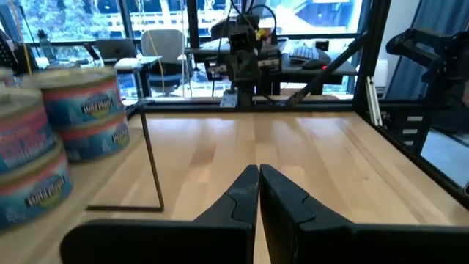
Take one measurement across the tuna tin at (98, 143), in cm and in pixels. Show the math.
Real span ≈ 3.6 cm
Edges: (92, 123), (102, 156)
Apparent span = sqrt((102 - 92)^2 + (156 - 123)^2) = 34 px
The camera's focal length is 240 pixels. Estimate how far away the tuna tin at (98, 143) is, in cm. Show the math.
Distance = focal length * real span / apparent span = 240 * 3.6 / 34 = 25.4 cm
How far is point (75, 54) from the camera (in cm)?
257.2
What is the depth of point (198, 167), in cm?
49.0
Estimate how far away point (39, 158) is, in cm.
17.1
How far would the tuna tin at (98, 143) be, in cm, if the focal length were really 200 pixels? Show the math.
Distance = focal length * real span / apparent span = 200 * 3.6 / 34 = 21.2 cm
